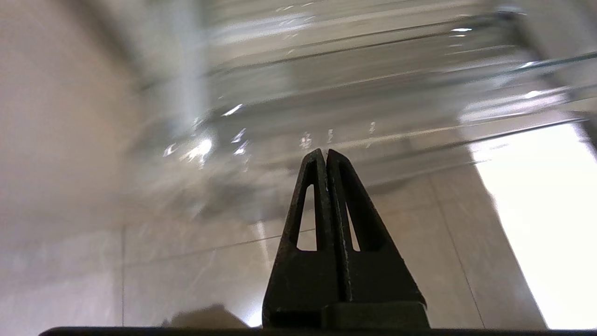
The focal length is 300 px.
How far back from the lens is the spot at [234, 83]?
~18.1 inches

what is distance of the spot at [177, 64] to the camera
~16.8 inches

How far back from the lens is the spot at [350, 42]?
~17.7 inches

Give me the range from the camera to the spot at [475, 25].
~17.6 inches

